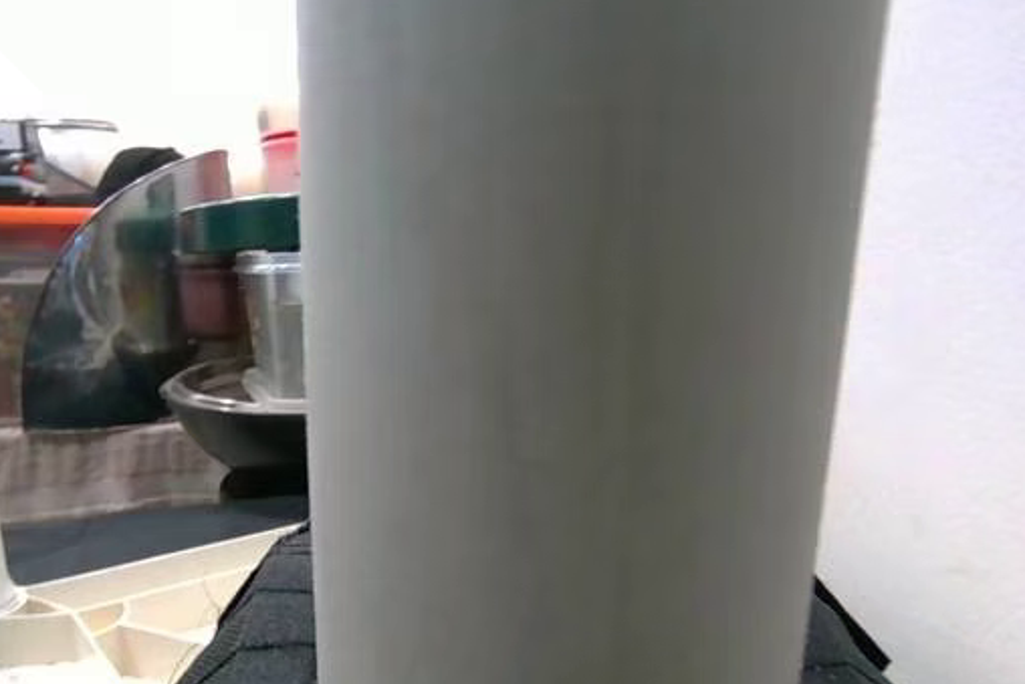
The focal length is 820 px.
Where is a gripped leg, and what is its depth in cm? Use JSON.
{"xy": [592, 432], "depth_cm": 5.5}
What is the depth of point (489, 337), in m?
0.06
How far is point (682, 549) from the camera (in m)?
0.06
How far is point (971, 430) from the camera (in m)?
0.42
